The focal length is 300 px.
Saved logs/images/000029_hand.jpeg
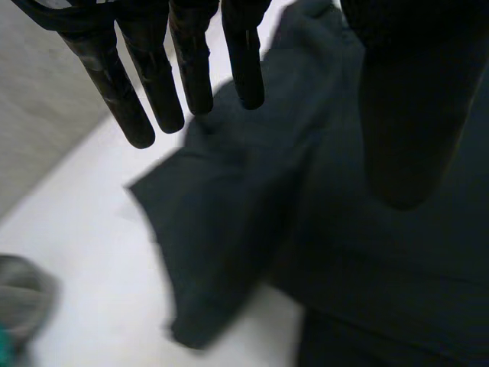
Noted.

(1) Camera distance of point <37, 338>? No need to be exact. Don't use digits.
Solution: thirty centimetres
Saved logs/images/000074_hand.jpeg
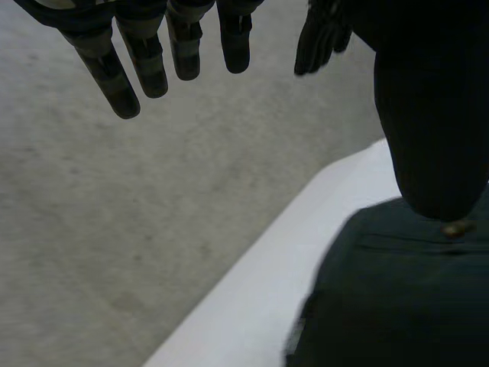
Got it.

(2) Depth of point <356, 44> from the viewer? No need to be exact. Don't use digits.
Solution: one hundred seventeen centimetres
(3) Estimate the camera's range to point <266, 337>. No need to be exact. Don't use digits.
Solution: thirty-six centimetres
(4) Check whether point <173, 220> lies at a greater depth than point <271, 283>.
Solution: yes
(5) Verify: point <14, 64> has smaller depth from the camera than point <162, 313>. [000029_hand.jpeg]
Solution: no
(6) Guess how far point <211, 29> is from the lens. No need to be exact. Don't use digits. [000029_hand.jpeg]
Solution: seventy-eight centimetres
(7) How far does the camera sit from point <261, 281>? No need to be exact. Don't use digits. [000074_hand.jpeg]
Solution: fifty centimetres
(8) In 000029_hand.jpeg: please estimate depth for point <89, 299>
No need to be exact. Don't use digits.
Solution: thirty-one centimetres
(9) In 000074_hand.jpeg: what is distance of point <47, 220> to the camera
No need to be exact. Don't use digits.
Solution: fifty-one centimetres
